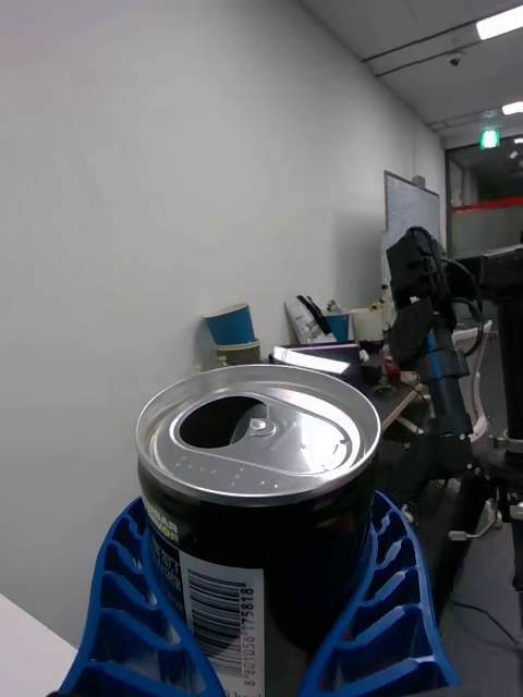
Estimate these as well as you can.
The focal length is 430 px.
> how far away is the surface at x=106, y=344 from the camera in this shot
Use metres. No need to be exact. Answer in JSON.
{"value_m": 1.45}
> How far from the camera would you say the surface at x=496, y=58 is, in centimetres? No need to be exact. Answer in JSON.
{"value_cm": 361}
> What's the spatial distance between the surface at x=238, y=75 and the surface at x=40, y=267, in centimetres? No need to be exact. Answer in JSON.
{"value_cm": 142}
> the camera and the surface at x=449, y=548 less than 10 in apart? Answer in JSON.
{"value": false}
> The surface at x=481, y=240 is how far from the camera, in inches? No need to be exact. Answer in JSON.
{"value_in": 235}
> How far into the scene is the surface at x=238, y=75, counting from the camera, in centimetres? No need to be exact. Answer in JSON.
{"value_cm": 201}
